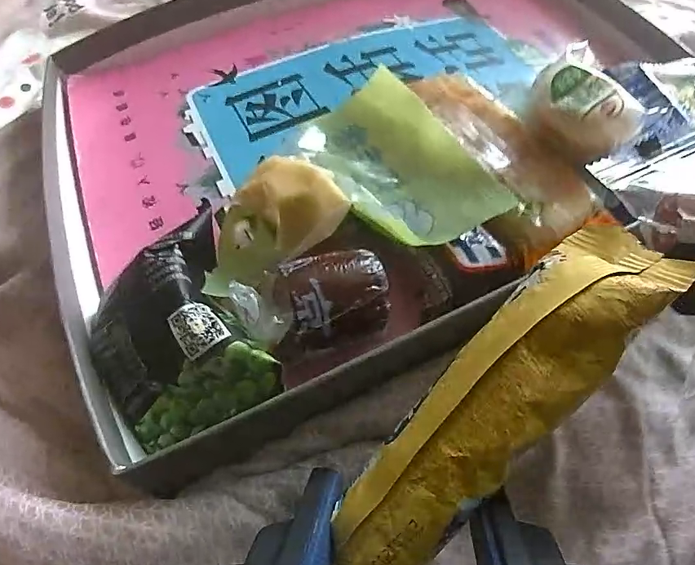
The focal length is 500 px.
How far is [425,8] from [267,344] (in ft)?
0.77

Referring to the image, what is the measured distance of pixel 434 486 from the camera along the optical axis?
91 millimetres

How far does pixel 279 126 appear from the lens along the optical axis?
208mm

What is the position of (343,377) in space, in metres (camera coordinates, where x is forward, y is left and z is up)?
(0.119, 0.001, -0.023)

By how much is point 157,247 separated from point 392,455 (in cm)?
8.7

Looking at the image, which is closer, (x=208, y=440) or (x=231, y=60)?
(x=208, y=440)

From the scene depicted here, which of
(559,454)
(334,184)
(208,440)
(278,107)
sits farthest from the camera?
(278,107)

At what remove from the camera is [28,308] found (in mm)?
157

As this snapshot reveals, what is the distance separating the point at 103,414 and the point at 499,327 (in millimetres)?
99

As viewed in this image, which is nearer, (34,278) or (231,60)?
(34,278)

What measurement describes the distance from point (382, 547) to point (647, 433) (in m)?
0.10

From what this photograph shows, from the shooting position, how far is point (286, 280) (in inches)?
5.09

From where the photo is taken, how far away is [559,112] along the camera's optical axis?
0.483 feet

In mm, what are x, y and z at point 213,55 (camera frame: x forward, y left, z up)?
(241, 72, 120)

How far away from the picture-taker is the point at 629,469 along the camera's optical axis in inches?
5.13

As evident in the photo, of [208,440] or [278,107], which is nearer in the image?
[208,440]

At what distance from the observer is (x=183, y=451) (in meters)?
0.11

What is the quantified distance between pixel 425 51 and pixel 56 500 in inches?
9.61

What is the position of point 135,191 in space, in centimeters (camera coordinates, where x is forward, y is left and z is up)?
(19.1, 8.7, 3.9)

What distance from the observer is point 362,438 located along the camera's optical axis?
0.13m

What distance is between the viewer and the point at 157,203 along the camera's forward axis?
188 mm

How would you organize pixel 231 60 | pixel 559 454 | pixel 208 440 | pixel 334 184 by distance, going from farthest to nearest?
pixel 231 60 → pixel 334 184 → pixel 559 454 → pixel 208 440

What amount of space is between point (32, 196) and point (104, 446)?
13.2 centimetres
